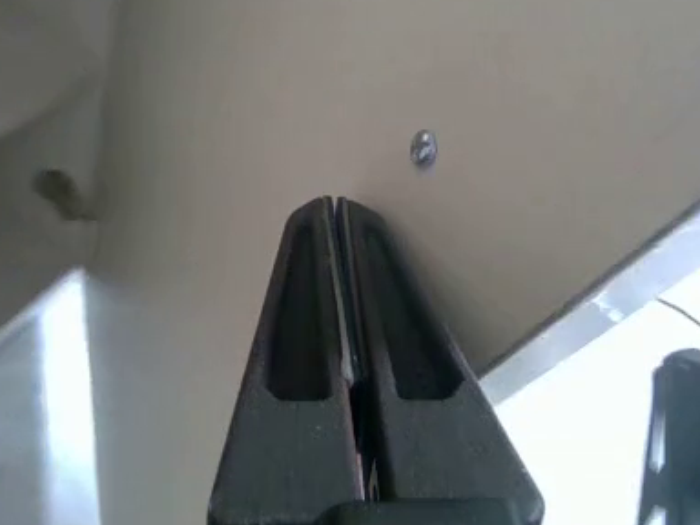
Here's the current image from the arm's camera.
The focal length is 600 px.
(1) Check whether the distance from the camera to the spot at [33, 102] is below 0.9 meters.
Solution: Yes
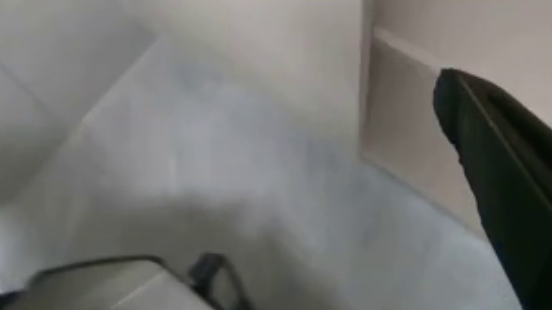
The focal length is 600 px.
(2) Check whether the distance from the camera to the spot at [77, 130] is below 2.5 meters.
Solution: Yes
